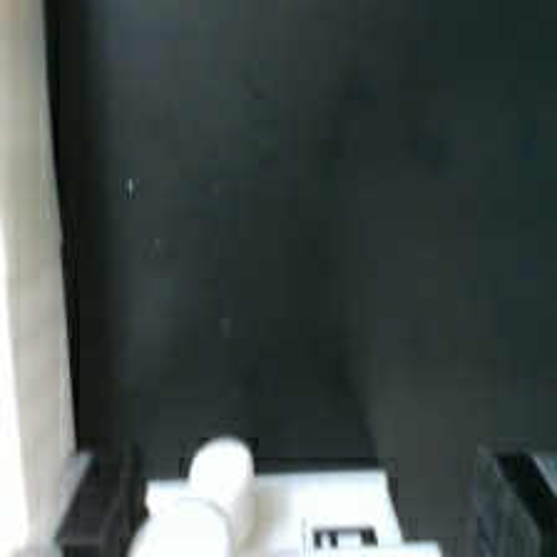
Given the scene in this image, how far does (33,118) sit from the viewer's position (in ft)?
0.399

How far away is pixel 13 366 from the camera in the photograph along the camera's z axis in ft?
0.366

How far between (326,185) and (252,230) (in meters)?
0.028

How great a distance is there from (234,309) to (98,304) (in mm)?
48

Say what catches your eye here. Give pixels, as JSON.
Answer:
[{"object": "round knob", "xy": [220, 468]}]

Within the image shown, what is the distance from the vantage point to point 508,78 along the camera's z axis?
0.134 meters

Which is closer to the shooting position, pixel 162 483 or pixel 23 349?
pixel 23 349

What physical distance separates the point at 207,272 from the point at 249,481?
43mm

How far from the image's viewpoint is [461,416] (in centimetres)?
14.8

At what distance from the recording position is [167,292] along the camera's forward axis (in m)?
0.140

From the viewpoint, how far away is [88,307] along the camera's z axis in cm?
14.0

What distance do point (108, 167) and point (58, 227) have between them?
0.021 m

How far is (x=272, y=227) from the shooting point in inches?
5.43

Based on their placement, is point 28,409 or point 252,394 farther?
point 252,394

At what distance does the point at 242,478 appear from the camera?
126mm

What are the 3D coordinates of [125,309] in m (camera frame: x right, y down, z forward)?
(-0.056, 0.007, 0.140)

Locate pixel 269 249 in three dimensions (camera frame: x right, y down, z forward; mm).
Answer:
(-5, -5, 139)
